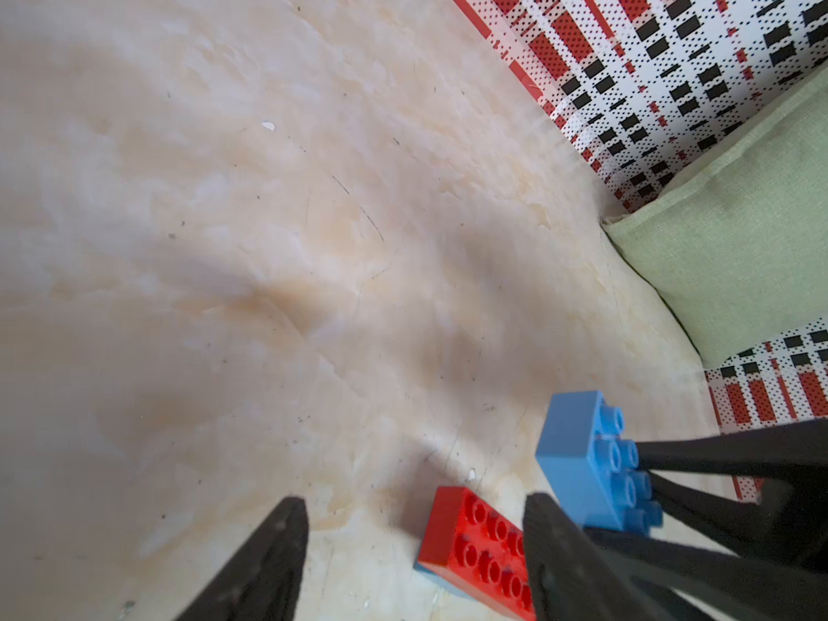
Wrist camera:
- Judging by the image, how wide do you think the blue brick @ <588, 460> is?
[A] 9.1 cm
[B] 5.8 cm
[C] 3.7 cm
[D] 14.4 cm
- C
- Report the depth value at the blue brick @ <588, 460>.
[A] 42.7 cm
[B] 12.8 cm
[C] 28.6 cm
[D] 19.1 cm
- B
